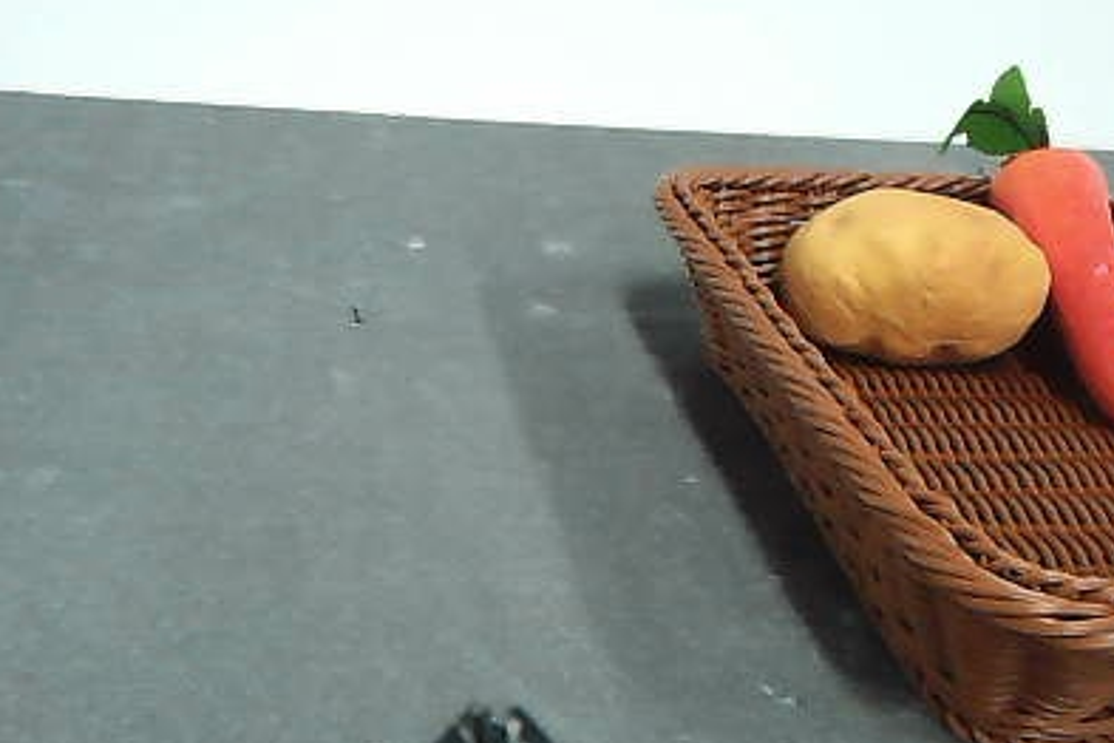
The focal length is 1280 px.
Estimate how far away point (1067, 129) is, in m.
0.814
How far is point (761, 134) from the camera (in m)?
0.782
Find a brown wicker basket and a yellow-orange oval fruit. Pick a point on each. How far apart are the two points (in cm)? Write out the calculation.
Brown wicker basket: at (1075, 591), depth ~ 26.5 cm
Yellow-orange oval fruit: at (905, 276), depth ~ 44.8 cm
Offset across the image ~ 9.8 cm
Depth offset = 44.8 - 26.5 = 18.3 cm
Straight-line distance = sqrt(offset across the image**2 + depth offset**2) = sqrt(9.8**2 + 18.3**2) = 20.8 cm
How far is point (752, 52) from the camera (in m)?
0.755
